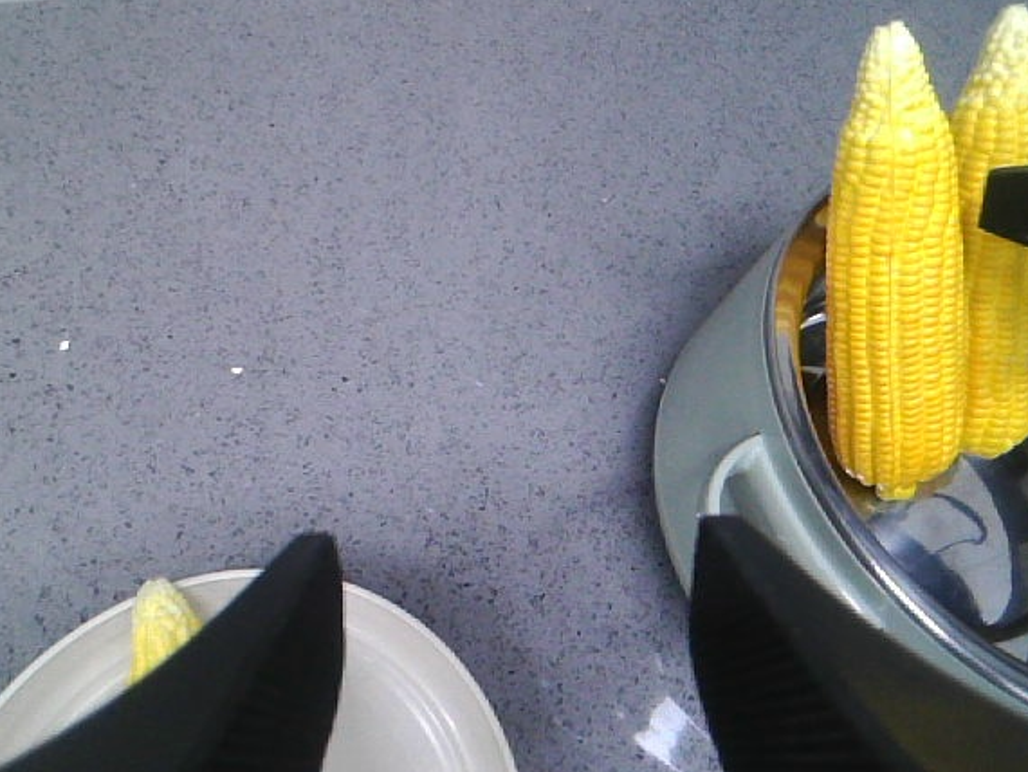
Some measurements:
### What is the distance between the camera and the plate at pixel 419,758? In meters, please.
0.336

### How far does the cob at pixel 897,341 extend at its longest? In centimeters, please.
18.6

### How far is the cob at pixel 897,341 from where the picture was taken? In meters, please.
0.333

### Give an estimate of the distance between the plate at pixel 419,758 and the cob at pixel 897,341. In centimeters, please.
23.7

